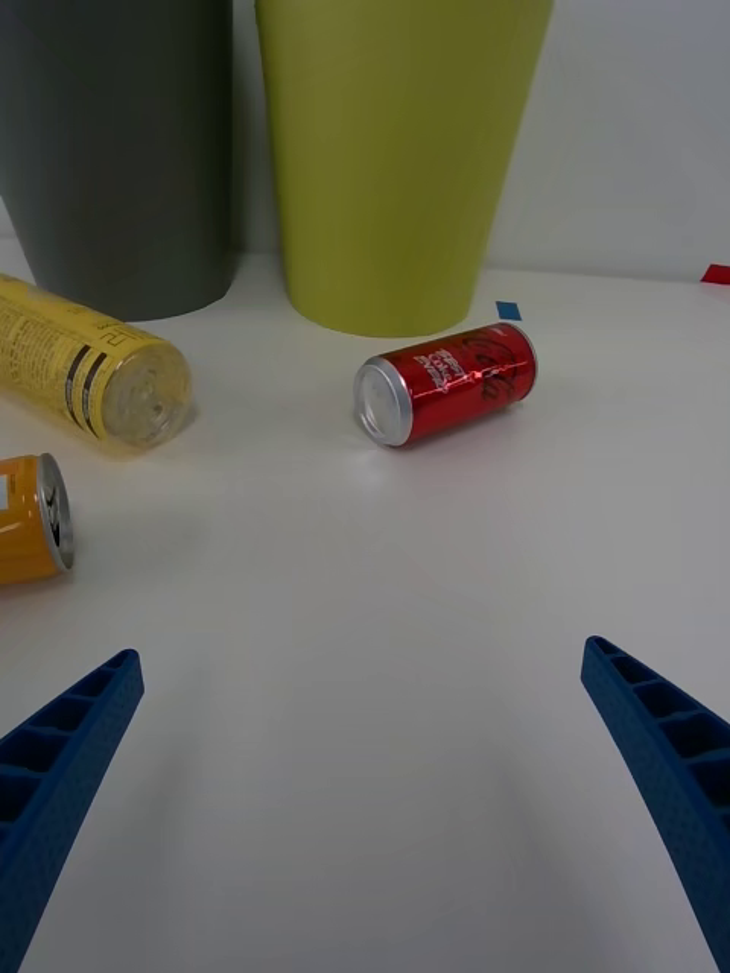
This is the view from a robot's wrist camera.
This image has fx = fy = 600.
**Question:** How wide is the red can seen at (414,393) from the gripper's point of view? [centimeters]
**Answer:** roughly 5.1 centimeters

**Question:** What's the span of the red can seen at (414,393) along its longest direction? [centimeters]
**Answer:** roughly 11.4 centimeters

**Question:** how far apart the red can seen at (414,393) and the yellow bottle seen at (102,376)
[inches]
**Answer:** roughly 6.2 inches

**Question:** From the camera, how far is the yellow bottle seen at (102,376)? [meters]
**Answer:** roughly 0.293 meters

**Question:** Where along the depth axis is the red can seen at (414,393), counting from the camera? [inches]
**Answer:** roughly 12.6 inches

